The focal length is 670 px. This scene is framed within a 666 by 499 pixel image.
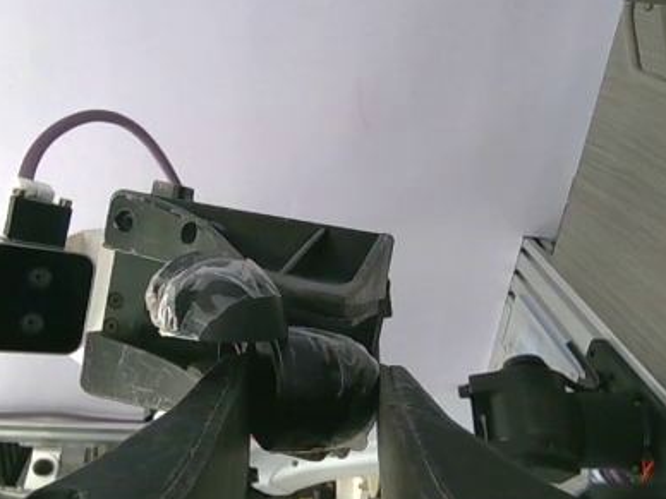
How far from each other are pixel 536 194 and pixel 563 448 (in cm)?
37.0

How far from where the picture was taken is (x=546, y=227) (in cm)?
79.8

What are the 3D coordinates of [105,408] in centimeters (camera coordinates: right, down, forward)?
(-28.7, 20.2, 83.2)

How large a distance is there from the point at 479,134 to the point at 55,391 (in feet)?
1.953

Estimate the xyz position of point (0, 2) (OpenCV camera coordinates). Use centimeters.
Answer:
(-31.4, -23.3, 64.4)

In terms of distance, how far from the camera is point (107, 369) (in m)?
0.229

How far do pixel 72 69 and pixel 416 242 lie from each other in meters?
0.412

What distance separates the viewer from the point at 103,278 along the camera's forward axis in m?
0.250

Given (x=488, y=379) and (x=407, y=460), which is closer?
(x=407, y=460)

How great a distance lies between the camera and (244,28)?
2.221ft

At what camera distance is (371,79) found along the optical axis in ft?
2.331

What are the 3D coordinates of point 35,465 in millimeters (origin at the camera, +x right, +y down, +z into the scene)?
(-380, 276, 831)

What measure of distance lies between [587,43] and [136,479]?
0.738 metres

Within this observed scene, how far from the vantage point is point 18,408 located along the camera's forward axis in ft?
2.720

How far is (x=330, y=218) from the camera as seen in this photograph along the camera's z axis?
2.523ft

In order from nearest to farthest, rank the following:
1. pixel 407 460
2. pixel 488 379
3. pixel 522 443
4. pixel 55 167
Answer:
pixel 407 460 < pixel 522 443 < pixel 488 379 < pixel 55 167

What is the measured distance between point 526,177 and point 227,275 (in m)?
0.689

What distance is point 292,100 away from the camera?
0.711 metres

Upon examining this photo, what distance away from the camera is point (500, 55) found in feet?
2.333

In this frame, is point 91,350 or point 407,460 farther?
point 91,350

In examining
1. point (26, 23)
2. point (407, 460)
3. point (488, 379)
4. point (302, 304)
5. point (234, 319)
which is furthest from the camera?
point (26, 23)

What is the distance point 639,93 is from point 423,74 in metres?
0.215

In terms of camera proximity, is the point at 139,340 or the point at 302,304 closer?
the point at 302,304
